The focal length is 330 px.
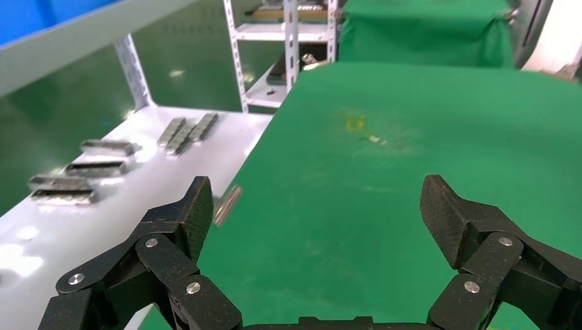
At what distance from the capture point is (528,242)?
103mm

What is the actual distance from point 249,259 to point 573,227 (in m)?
0.38

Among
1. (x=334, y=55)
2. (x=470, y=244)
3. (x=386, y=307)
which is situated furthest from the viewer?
(x=334, y=55)

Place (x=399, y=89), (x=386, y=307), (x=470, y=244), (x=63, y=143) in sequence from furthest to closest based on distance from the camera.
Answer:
(x=63, y=143)
(x=399, y=89)
(x=386, y=307)
(x=470, y=244)

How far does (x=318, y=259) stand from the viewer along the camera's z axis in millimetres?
369

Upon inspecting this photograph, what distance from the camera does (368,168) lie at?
1.592ft

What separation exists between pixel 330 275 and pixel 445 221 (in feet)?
0.79

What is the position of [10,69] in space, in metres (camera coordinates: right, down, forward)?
(-0.169, -0.058, 0.197)

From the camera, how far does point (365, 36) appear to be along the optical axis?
115.9 cm

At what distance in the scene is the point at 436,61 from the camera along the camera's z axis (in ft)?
3.80

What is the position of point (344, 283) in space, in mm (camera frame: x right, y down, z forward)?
(56, 123, 343)

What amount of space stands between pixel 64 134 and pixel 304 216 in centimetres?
232.3

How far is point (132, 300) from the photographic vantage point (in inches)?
4.01

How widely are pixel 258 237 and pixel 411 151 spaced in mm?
276

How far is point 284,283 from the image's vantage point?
346 millimetres

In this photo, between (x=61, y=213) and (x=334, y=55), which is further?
(x=334, y=55)

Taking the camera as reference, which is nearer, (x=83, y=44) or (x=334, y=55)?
(x=83, y=44)

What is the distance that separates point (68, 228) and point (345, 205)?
473mm

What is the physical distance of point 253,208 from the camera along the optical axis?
0.43 m

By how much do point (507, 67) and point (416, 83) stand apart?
578mm

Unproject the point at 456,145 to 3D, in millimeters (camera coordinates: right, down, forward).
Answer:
(262, -31, 517)

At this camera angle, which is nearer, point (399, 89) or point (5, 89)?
point (5, 89)

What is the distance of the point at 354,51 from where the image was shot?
119.8 centimetres
